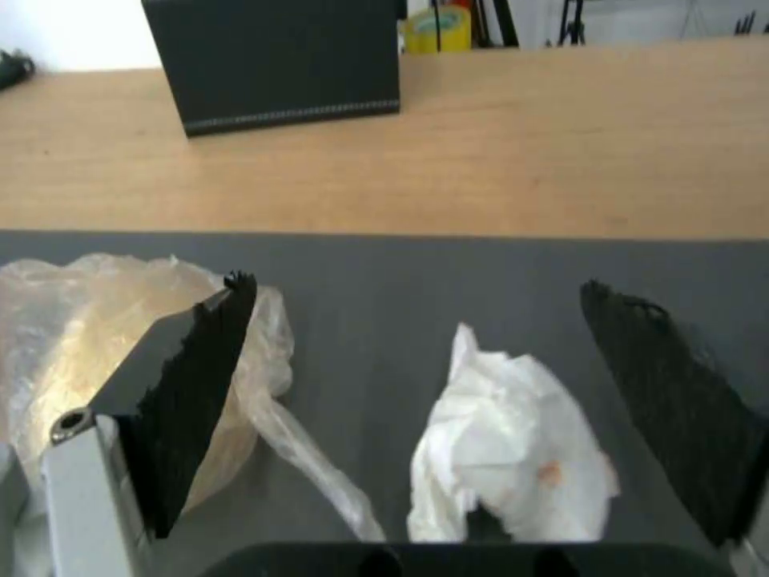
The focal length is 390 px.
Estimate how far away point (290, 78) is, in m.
0.33
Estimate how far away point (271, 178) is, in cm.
31.3
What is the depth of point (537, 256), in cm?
23.6
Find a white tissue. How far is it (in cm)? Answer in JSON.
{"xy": [509, 445], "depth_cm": 13.2}
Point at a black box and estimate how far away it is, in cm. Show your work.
Location: (247, 62)
Edges: (164, 68), (397, 61)
Apparent size = √((397 − 164)² + (68 − 61)²) = 233 px
True size ≈ 19.7 cm
Distance = focal length × true size ÷ apparent size = 390 × 19.7 ÷ 233 = 33.0 cm
